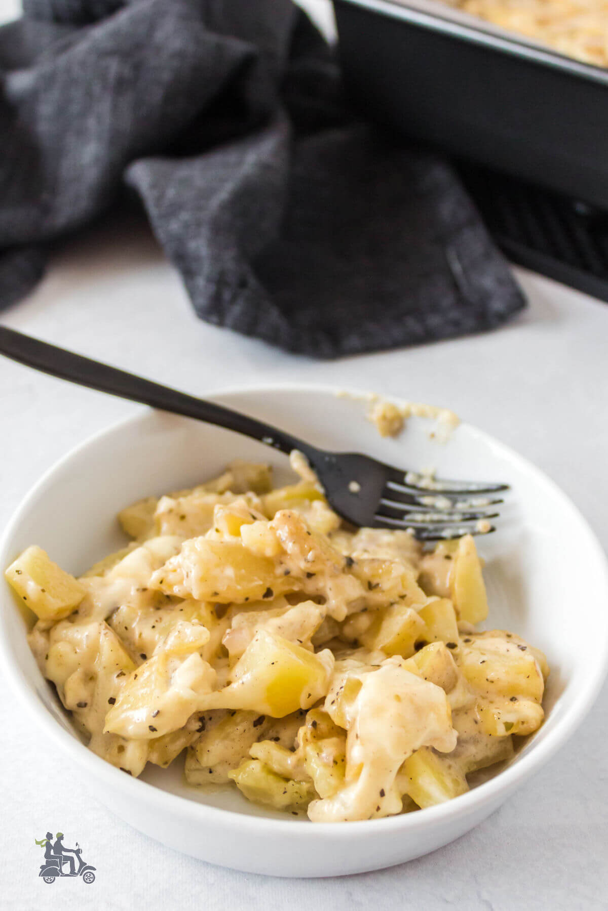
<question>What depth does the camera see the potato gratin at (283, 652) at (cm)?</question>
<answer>33.8 cm</answer>
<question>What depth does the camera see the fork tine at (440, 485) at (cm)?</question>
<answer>42.4 cm</answer>
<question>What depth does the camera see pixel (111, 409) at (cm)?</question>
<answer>50.7 cm</answer>
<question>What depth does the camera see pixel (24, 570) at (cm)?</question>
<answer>36.0 cm</answer>
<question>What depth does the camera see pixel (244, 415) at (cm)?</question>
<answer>42.8 cm</answer>
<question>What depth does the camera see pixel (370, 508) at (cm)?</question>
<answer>41.5 cm</answer>
